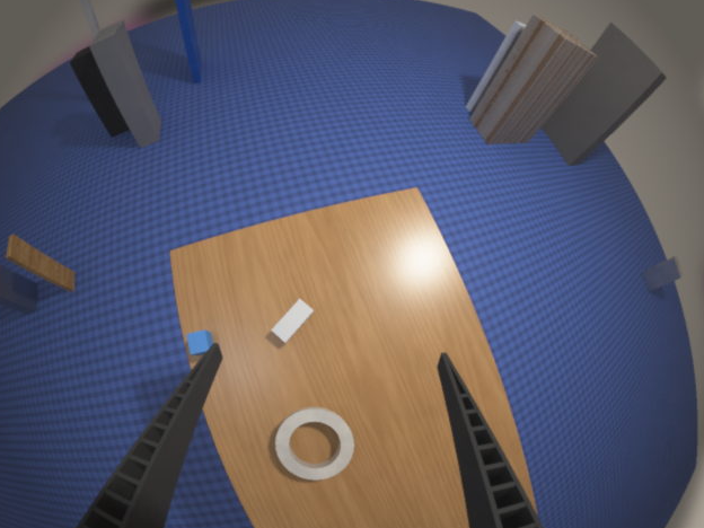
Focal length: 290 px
Q: please estimate depth for the cube at (200, 342)
Reply in plain English.
A: About 37.4 cm from the camera.
Q: how far apart the block at (292, 320) and the cube at (200, 342)
Reply in plain English.
A: Roughly 14.7 cm.
Q: Please estimate how far the surface at (353, 493) lies from the surface at (442, 489). Reply in plain English.
A: About 15.7 cm.
Q: the camera and the block at (292, 320) more than 30 cm apart?
A: yes
Q: How far is the surface at (353, 493) from me, looking through this camera? Reply in plain English.
A: Around 35.3 cm.
